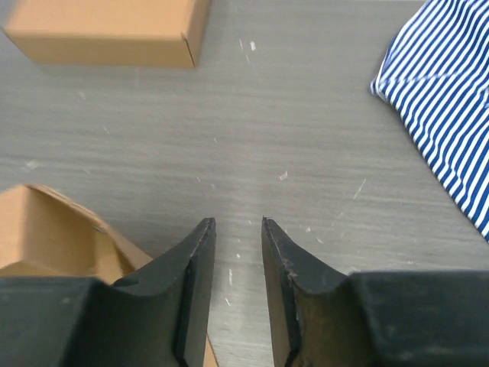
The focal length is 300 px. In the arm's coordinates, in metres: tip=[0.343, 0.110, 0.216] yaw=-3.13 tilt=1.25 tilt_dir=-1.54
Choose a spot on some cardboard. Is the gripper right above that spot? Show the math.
Cardboard: at (82, 32)
Going straight down, the gripper lands at: (249, 268)
Offset right in the picture ≈ -0.217 m
Offset up in the picture ≈ 0.296 m
Picture right, in the arm's axes = (cos(yaw), sin(yaw)) = (cos(-3.13), sin(-3.13)) = (-1.000, -0.012)
Picture up, in the arm's axes = (-sin(yaw), cos(yaw)) = (0.012, -1.000)
Move = offset right × picture right + offset up × picture up = -0.217 × (-1.000, -0.012) + 0.296 × (0.012, -1.000) = (0.221, -0.293) m
New position = tip + move = (0.343, 0.110) + (0.221, -0.293) = (0.564, -0.183) m
Distance to move = √(0.221² + (-0.293)²) = 0.367 m
Lined up (within 0.02 m)? 0.367 ≥ 0.02, so no
